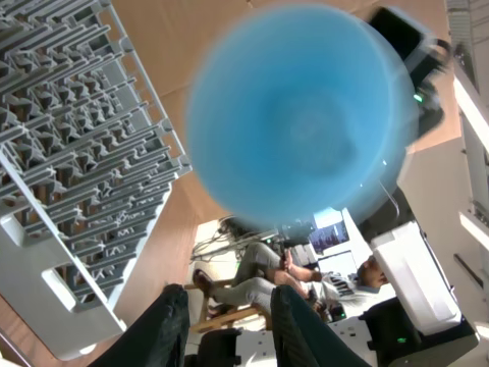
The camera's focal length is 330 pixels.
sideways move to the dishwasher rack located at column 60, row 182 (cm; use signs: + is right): -23.9
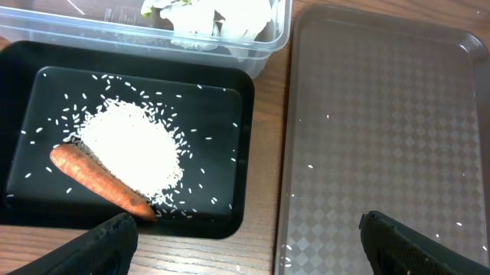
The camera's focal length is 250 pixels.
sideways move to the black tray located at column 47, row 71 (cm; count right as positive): -24.1
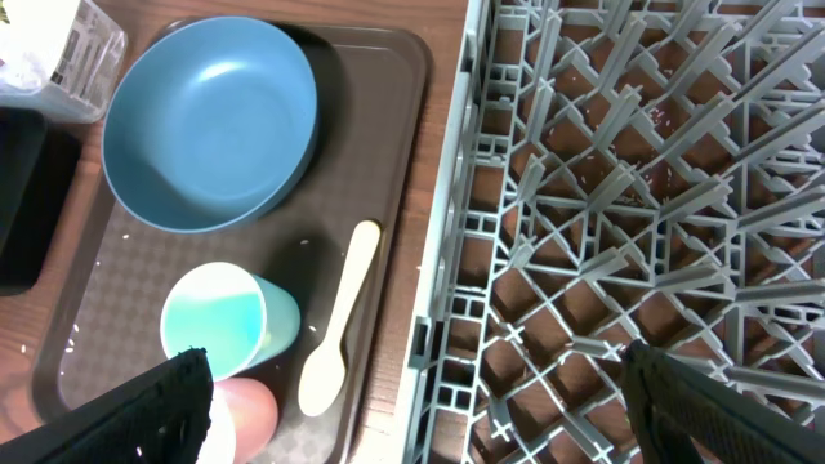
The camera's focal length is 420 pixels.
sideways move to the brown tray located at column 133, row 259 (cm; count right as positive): -26.1
